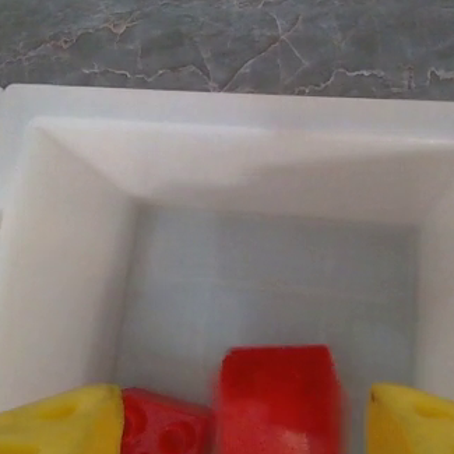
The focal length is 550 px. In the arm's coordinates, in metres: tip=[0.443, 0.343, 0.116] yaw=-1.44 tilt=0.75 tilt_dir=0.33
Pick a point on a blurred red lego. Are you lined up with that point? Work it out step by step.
Blurred red lego: pixel (274, 433)
Spot straight below the gripper: (280, 394)
Gap right in the picture: about -0.001 m
Gap up in the picture: about -0.010 m
Picture right, in the arm's axes = (cos(yaw), sin(yaw)) = (cos(-1.44), sin(-1.44)) = (0.130, -0.991)
Picture up, in the arm's axes = (-sin(yaw), cos(yaw)) = (0.991, 0.130)
Move = gap right * picture right + gap up * picture up = -0.001 * (0.130, -0.991) + (-0.010) * (0.991, 0.130) = (-0.010, 0.000) m
New position = tip + move = (0.443, 0.343) + (-0.010, 0.000) = (0.433, 0.343) m
Length of the move = sqrt((-0.010)^2 + 0.000^2) = 0.010 m
Lined up (within 0.02 m)? 0.010 < 0.02, so yes
